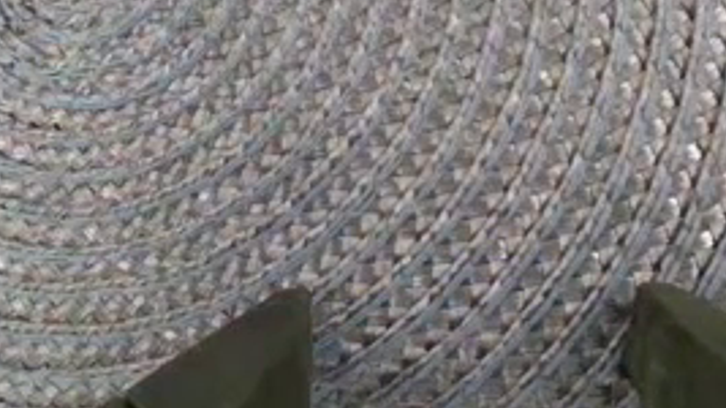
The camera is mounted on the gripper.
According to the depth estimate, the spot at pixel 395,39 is 4.7 inches from the camera.
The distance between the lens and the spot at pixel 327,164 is 4.7 inches.
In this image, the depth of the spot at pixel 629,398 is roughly 4.3 inches.
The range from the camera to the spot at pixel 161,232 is 4.9 inches.
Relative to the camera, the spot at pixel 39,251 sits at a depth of 4.9 inches.
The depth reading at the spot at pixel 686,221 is 4.3 inches.
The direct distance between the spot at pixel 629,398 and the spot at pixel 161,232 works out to 2.6 inches.
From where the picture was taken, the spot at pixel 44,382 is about 4.9 inches away.
